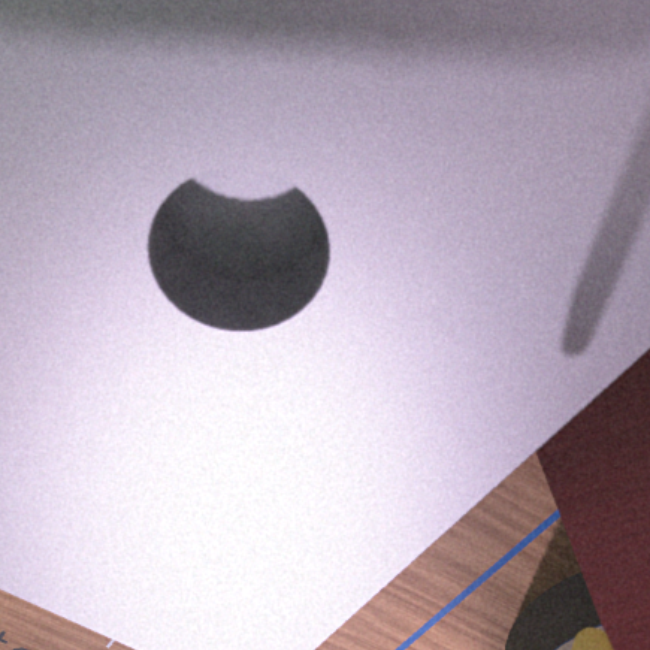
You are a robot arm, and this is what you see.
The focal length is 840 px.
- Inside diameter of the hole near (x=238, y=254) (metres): 0.024 metres
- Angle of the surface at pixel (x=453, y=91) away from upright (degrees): 90°
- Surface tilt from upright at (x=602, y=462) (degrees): 0°
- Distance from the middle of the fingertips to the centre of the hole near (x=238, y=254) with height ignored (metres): 0.039 metres
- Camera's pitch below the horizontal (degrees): 59°
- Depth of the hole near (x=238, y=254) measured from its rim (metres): 0.015 metres
